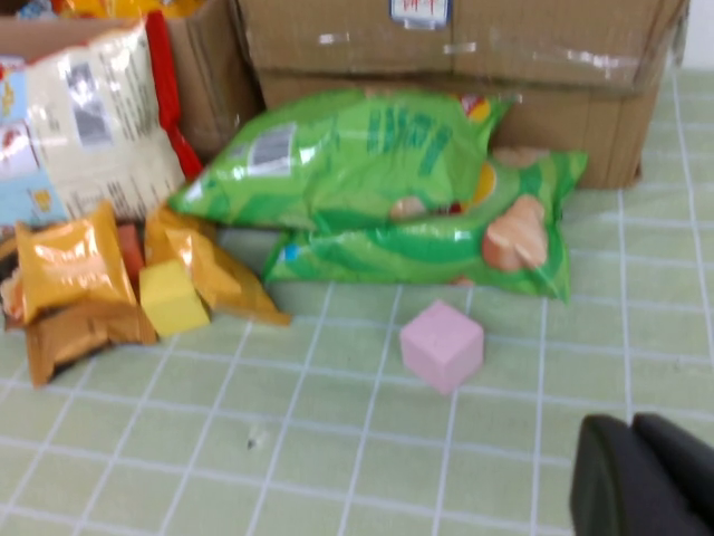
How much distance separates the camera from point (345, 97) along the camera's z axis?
1.426 feet

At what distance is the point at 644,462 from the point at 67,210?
0.442 metres

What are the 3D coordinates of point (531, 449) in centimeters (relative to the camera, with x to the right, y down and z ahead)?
(9.6, 9.1, 37.2)

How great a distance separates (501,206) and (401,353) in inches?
4.38

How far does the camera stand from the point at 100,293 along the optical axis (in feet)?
1.453

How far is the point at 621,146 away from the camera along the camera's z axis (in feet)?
1.536

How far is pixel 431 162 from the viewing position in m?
0.373

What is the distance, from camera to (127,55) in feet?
1.426

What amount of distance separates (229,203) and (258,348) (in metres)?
0.096

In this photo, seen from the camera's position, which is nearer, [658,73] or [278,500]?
[278,500]

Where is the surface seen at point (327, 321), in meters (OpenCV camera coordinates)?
(-0.019, 0.026, 0.450)

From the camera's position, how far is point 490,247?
16.11 inches

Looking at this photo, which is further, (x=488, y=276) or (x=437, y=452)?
(x=488, y=276)

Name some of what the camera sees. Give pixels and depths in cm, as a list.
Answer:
- green bags [369, 156]: 40.5 cm

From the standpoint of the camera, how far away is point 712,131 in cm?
53.5

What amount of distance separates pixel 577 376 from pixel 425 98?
19.0 centimetres

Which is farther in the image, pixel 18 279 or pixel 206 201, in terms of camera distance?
pixel 18 279

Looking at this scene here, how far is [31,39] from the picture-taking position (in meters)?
0.480
